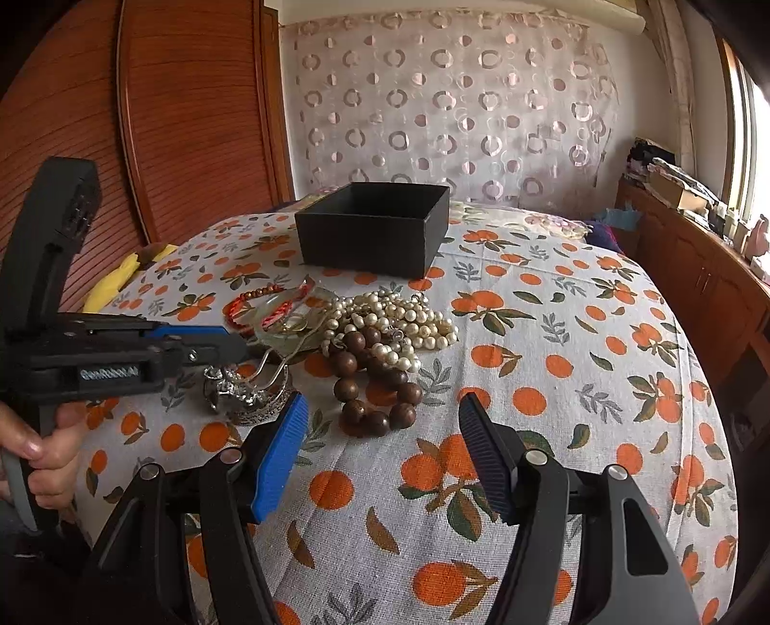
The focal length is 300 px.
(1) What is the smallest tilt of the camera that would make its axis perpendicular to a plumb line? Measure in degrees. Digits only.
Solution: 38
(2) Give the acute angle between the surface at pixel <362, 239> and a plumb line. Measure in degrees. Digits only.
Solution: 0
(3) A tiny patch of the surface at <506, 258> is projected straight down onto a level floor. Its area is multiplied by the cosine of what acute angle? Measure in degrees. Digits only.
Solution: 0
